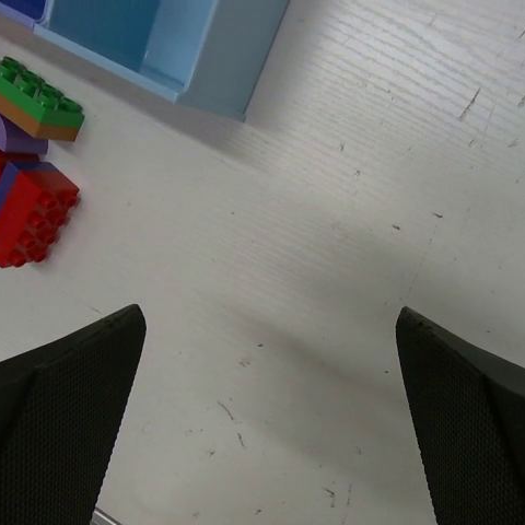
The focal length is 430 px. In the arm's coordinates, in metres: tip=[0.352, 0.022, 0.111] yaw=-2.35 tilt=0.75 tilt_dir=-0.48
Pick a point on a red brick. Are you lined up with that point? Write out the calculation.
Red brick: at (24, 213)
Where the gripper would land if lowered vertically: (323, 267)
Gap right in the picture ~ -0.180 m
Gap up in the picture ~ 0.029 m
Picture right, in the arm's axes = (cos(yaw), sin(yaw)) = (cos(-2.35), sin(-2.35)) = (-0.703, -0.711)
Picture up, in the arm's axes = (-sin(yaw), cos(yaw)) = (0.711, -0.703)
Move = gap right * picture right + gap up * picture up = -0.180 * (-0.703, -0.711) + 0.029 * (0.711, -0.703) = (0.147, 0.108) m
Goal = tip + move = (0.352, 0.022) + (0.147, 0.108) = (0.499, 0.130) m
Distance to move = sqrt(0.147**2 + 0.108**2) = 0.182 m
Lined up (within 0.02 m)? 0.182 >= 0.02, so no
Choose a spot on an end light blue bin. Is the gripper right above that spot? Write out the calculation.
End light blue bin: at (210, 44)
Where the gripper would land if lowered vertically: (323, 267)
Gap right in the picture ~ -0.036 m
Gap up in the picture ~ 0.102 m
Picture right, in the arm's axes = (cos(yaw), sin(yaw)) = (cos(-2.35), sin(-2.35)) = (-0.703, -0.711)
Picture up, in the arm's axes = (-sin(yaw), cos(yaw)) = (0.711, -0.703)
Move = gap right * picture right + gap up * picture up = -0.036 * (-0.703, -0.711) + 0.102 * (0.711, -0.703) = (0.098, -0.046) m
Goal = tip + move = (0.352, 0.022) + (0.098, -0.046) = (0.450, -0.024) m
Distance to move = sqrt(0.098**2 + (-0.046)**2) = 0.108 m
Lined up (within 0.02 m)? 0.108 >= 0.02, so no
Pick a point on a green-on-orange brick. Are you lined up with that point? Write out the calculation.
Green-on-orange brick: at (19, 96)
Where the gripper would land if lowered vertically: (323, 267)
Gap right in the picture ~ -0.173 m
Gap up in the picture ~ 0.095 m
Picture right, in the arm's axes = (cos(yaw), sin(yaw)) = (cos(-2.35), sin(-2.35)) = (-0.703, -0.711)
Picture up, in the arm's axes = (-sin(yaw), cos(yaw)) = (0.711, -0.703)
Move = gap right * picture right + gap up * picture up = -0.173 * (-0.703, -0.711) + 0.095 * (0.711, -0.703) = (0.189, 0.056) m
Goal = tip + move = (0.352, 0.022) + (0.189, 0.056) = (0.541, 0.078) m
Distance to move = sqrt(0.189**2 + 0.056**2) = 0.197 m
Lined up (within 0.02 m)? 0.197 >= 0.02, so no
